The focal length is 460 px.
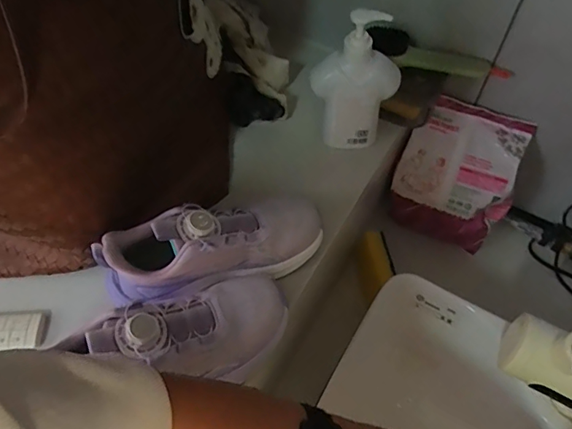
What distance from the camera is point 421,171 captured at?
67.7cm

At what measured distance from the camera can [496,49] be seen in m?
0.563

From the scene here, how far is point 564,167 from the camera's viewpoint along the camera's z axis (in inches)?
25.05

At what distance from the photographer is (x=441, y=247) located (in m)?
0.766

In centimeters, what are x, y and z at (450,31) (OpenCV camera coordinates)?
(21.4, -23.8, 59.2)

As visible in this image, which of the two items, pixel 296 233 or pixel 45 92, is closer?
pixel 45 92

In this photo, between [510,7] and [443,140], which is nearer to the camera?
[510,7]

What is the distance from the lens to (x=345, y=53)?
49.3 centimetres

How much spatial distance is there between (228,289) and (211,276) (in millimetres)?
36

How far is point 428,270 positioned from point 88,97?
613 mm

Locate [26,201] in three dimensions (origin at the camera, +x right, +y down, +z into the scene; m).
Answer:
(-0.224, -0.011, 0.393)

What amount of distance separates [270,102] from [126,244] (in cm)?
26.2

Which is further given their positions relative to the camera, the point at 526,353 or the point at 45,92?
the point at 526,353

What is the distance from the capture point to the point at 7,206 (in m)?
0.391

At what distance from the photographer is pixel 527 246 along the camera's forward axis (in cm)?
73.8

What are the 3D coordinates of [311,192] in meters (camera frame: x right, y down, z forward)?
(0.032, -0.027, 0.565)

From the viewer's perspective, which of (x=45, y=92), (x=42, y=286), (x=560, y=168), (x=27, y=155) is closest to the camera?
(x=45, y=92)

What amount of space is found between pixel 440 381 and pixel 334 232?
247mm

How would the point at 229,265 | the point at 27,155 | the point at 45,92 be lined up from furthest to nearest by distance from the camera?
the point at 229,265 > the point at 27,155 > the point at 45,92

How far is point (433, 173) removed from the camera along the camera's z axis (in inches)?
26.56

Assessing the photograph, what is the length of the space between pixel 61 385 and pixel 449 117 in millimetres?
587

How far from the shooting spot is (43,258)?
502 millimetres

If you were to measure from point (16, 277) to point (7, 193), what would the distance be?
177mm
